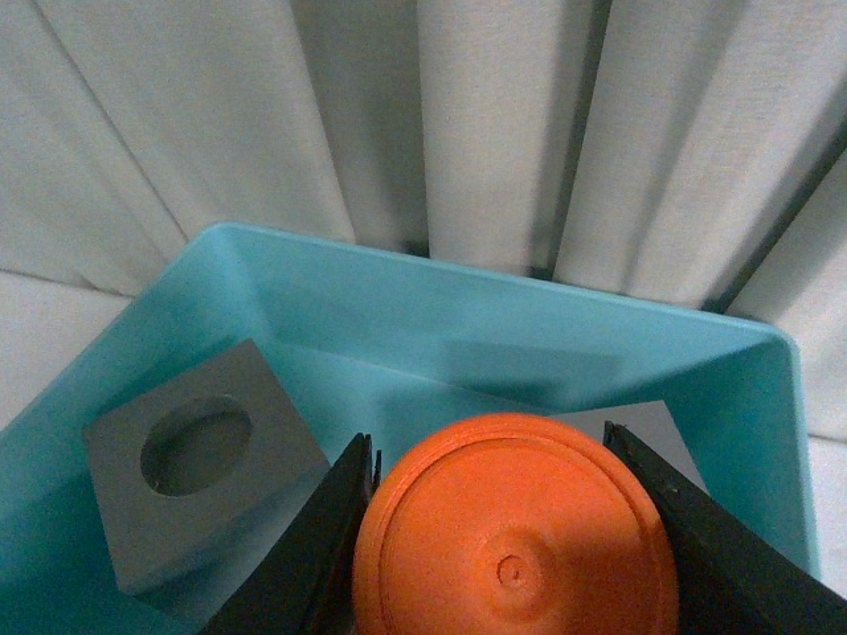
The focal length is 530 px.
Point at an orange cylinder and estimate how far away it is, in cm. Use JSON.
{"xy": [516, 531], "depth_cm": 7.7}
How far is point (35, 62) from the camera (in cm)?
25.5
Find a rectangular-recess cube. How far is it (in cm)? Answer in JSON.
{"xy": [655, 430], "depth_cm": 22.2}
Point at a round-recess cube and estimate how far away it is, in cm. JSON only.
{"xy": [199, 468], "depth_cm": 23.5}
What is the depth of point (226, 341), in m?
0.339
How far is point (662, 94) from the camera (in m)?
0.177
